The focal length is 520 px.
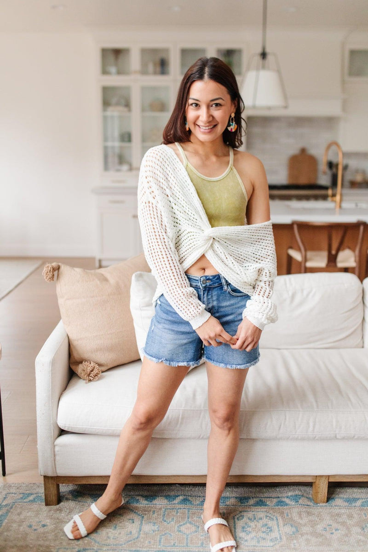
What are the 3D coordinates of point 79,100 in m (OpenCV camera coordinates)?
(-1.21, -2.03, 6.08)

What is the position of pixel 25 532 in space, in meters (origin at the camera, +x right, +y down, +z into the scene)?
(-0.51, 0.82, 1.67)

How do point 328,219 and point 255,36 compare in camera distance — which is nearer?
point 328,219

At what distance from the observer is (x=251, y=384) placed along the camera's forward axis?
188cm

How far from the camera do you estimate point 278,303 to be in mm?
2223

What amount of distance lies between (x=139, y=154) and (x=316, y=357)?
4.33 metres

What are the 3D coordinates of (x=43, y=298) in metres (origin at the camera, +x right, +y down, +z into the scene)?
(-1.22, 0.20, 4.54)

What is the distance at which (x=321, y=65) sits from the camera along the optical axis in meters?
5.70

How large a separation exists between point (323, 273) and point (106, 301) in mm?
995

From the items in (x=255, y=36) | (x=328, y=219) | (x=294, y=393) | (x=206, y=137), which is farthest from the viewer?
(x=255, y=36)

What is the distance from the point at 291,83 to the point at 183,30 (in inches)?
51.5

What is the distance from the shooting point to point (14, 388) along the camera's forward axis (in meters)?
2.78

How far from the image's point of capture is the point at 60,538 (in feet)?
5.40

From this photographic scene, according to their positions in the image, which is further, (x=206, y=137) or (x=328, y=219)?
(x=328, y=219)

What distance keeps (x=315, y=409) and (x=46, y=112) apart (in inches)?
211

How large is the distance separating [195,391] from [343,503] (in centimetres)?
66

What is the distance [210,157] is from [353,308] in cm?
109

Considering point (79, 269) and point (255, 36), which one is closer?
point (79, 269)

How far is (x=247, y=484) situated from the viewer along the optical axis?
1.94m

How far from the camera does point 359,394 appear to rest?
1817mm

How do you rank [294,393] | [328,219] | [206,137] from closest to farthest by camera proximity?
[206,137], [294,393], [328,219]

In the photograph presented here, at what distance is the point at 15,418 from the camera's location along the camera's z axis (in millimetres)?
2430

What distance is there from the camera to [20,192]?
20.7ft
